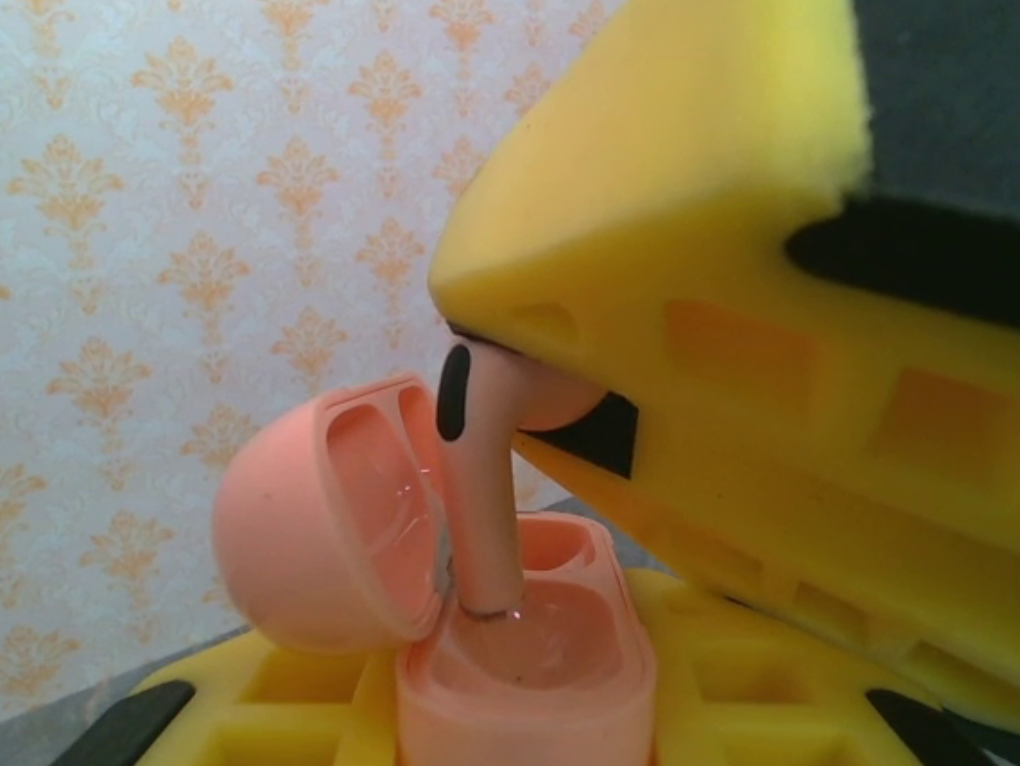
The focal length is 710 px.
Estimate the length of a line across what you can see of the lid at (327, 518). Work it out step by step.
Actual size ≈ 2.1 cm
Edge pixels: (316, 398), (341, 652)
Size in the image = √((341 − 316)² + (652 − 398)²) = 255 px
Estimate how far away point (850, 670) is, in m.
0.07
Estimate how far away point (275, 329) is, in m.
0.52
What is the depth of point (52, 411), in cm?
44.5
